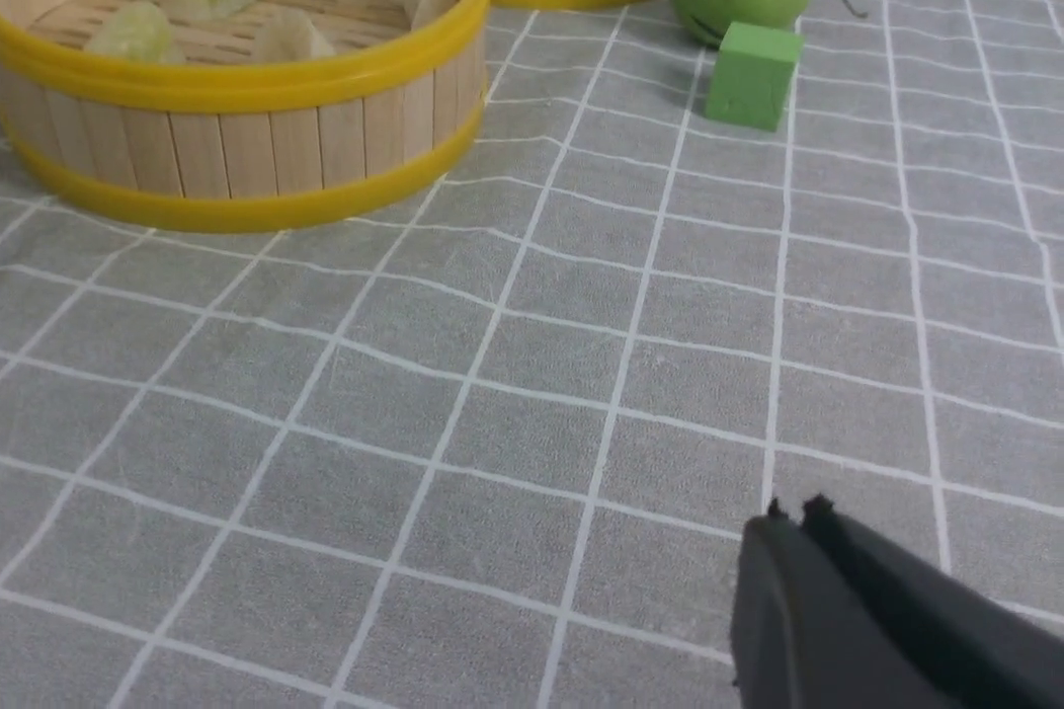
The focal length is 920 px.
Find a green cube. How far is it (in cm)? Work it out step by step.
Pixel: (760, 52)
Edge pixels: (741, 124), (766, 27)
Apparent size = sqrt((766 - 741)^2 + (124 - 27)^2) = 100 px
Actual size: about 4.5 cm
Distance = focal length * actual size / apparent size = 920 * 4.5 / 100 = 41.4 cm
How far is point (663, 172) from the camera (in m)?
0.405
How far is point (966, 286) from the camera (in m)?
0.349
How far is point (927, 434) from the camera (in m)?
0.292
